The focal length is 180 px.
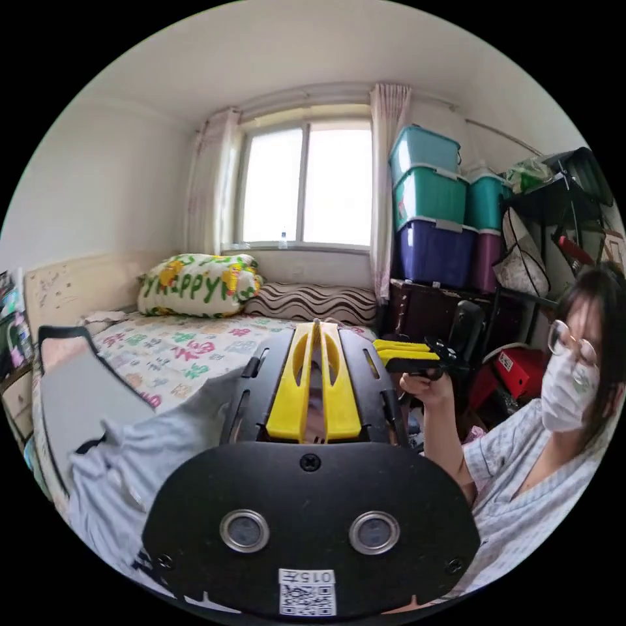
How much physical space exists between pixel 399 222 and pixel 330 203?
0.818 metres

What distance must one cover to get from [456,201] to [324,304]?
1.096 meters

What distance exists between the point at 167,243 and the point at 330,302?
2.099 m

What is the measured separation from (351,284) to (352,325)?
1.413 feet

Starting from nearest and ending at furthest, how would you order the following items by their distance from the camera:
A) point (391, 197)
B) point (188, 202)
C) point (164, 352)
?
point (164, 352) → point (391, 197) → point (188, 202)

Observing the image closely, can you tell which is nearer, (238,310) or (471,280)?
(471,280)

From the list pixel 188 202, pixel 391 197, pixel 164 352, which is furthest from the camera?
pixel 188 202

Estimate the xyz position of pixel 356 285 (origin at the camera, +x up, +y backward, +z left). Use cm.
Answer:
(29.0, -153.0, -35.5)

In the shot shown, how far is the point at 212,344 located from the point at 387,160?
1753mm

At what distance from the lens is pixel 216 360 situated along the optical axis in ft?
2.399

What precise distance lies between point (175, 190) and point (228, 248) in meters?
1.196

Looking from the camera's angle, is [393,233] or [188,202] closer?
[393,233]

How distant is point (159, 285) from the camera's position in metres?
1.141

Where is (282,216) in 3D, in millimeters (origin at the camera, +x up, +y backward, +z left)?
(1074, -1721, 344)

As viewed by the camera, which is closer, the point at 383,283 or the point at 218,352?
the point at 218,352

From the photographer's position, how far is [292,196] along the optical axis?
163.7 centimetres

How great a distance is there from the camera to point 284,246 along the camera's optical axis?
1.642 meters

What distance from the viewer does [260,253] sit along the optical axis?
5.333ft

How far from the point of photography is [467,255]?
2.499ft

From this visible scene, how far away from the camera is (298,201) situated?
5.337 ft

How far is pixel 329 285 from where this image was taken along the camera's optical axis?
155.0cm

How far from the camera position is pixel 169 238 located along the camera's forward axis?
1688 mm

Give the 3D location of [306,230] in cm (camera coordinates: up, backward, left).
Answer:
(89.0, -171.8, 8.8)
